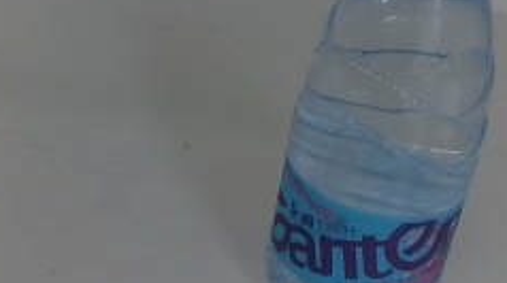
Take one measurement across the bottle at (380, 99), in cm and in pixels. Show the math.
True size ≈ 5.8 cm
Endpoints: (308, 81), (483, 125)
Size in pixels = √((483 − 308)² + (125 − 81)²) = 180 px
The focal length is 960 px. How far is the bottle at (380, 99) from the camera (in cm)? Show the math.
Depth = focal length × true size ÷ size in pixels = 960 × 5.8 ÷ 180 = 30.9 cm
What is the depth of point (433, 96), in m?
0.296
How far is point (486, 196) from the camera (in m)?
0.449
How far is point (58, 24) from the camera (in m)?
0.546
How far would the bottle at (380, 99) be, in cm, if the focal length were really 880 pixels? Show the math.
Depth = focal length × true size ÷ size in pixels = 880 × 5.8 ÷ 180 = 28.4 cm
